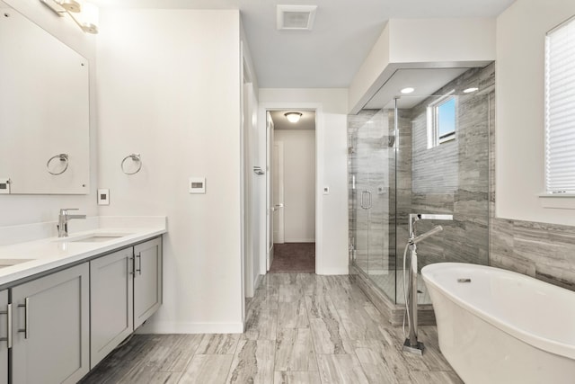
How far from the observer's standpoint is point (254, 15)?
212 cm

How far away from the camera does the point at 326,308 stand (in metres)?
2.56

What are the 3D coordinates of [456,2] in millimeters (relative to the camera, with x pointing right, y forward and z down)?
(1272, 1970, -1424)

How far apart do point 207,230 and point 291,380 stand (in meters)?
1.17

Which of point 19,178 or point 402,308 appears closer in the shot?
point 19,178

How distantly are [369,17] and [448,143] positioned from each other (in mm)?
1452

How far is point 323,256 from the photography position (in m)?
3.60

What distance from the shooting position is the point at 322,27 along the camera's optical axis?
7.45ft

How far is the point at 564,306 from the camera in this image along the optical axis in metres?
1.41

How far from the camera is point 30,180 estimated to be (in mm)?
1564

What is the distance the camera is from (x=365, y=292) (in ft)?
9.55

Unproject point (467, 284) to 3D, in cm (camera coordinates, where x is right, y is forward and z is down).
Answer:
(127, 185, 65)

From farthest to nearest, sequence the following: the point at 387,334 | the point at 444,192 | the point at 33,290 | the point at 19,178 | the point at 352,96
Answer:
1. the point at 352,96
2. the point at 444,192
3. the point at 387,334
4. the point at 19,178
5. the point at 33,290

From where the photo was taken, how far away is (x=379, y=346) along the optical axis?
1.90 meters

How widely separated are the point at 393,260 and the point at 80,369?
254cm

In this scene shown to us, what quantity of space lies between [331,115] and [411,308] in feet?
8.40

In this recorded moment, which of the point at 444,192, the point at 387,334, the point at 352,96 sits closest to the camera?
the point at 387,334

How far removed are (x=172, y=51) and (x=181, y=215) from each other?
1.30 meters

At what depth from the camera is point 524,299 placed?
1619 millimetres

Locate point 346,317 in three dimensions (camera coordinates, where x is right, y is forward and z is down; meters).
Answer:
(0.53, 2.36, 1.13)

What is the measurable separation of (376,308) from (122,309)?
2.13 meters

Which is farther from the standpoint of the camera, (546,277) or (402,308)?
(402,308)

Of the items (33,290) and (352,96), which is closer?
(33,290)
